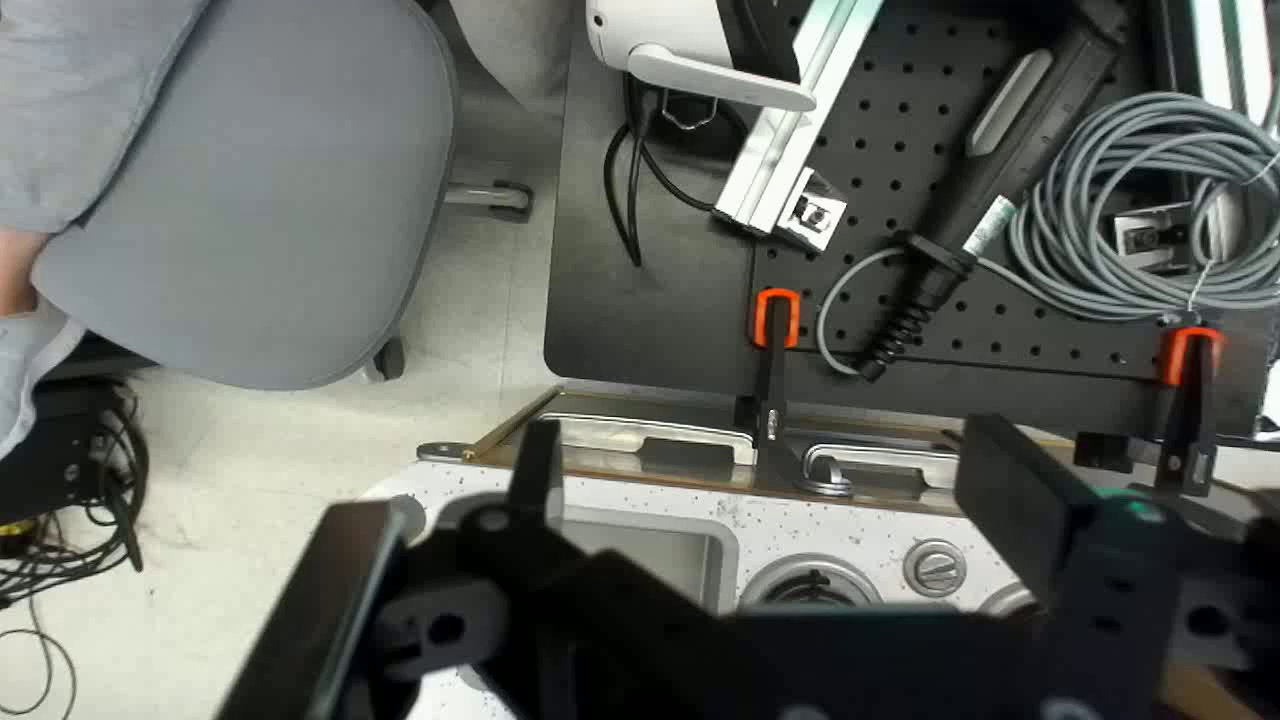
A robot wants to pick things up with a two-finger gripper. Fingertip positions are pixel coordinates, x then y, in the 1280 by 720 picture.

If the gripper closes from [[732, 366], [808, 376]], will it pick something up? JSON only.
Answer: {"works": true}

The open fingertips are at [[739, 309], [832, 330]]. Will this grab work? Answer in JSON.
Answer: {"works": false, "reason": "slips"}

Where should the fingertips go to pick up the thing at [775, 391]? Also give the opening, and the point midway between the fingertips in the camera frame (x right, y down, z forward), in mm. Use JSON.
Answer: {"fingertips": [[744, 364], [796, 368]], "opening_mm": 35, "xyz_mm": [90, 4, 502]}

